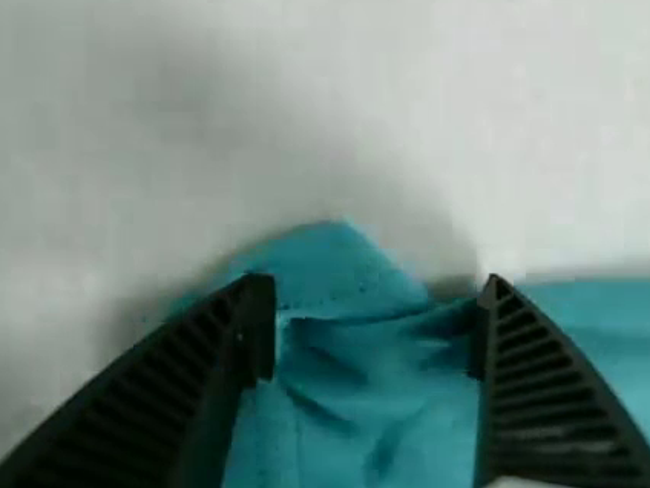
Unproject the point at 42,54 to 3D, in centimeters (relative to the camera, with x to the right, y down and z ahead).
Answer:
(-5.0, -3.3, 11.9)

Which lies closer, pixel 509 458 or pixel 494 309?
pixel 509 458

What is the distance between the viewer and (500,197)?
0.129 metres

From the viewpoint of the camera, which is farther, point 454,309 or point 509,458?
point 454,309

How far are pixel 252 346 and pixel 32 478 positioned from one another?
44mm

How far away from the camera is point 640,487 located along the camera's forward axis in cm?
8.1

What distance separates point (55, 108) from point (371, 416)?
83 millimetres

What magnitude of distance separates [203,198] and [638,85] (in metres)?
0.081

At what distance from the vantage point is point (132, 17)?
4.62 inches

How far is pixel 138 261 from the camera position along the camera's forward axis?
132 mm

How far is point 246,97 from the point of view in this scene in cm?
12.2

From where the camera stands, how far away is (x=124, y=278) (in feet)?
0.436

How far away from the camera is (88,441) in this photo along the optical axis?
0.090 m

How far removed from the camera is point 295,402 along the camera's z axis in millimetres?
137

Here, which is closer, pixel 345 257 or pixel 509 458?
pixel 509 458

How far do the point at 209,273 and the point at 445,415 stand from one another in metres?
0.054

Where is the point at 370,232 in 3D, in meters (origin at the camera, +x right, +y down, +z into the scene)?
(0.009, -0.002, 0.131)

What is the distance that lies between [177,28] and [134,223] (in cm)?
3.7

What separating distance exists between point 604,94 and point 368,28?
0.143 ft

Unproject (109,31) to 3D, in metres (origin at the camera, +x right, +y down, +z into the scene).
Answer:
(-0.038, -0.037, 0.118)

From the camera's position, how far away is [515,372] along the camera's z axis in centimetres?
10.3
